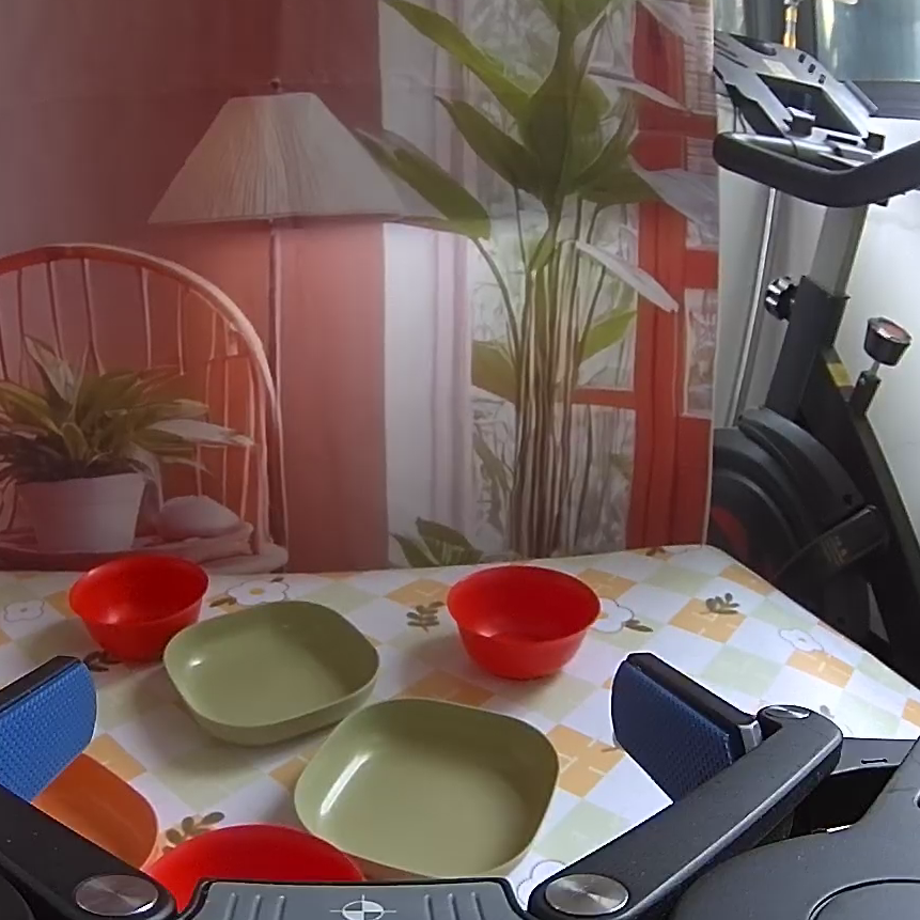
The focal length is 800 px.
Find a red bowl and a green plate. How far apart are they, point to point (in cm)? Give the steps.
Red bowl: pixel (517, 607), depth: about 65.5 cm
Green plate: pixel (417, 785), depth: about 48.9 cm
Difference in the image plane: about 13.2 cm
Depth difference = 65.5 - 48.9 = 16.6 cm
Distance = sqrt(difference in the image plane^2 + depth difference^2) = sqrt(13.2^2 + 16.6^2) = 21.2 cm
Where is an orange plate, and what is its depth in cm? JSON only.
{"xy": [90, 800], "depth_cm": 45.8}
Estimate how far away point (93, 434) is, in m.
0.815
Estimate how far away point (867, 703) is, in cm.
51.9
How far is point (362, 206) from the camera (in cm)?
76.3
